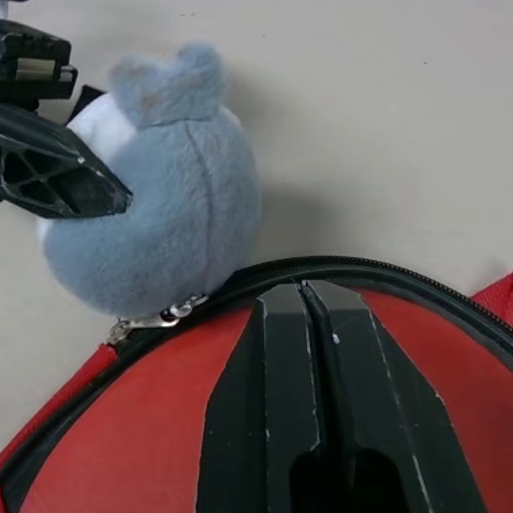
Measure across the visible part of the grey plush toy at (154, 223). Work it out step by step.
Physical span: about 7.0 cm
Edges: (108, 91), (182, 302)
Span in the image = sqrt((182 - 108)^2 + (302 - 91)^2) = 224 px
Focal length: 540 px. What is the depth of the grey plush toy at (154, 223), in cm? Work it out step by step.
Depth = focal length * physical span / span in the image = 540 * 7.0 / 224 = 16.9 cm
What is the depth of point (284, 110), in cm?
26.7
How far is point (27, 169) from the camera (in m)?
0.162
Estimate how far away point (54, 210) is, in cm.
16.4
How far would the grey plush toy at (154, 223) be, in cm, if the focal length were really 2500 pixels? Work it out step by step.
Depth = focal length * physical span / span in the image = 2500 * 7.0 / 224 = 78.1 cm
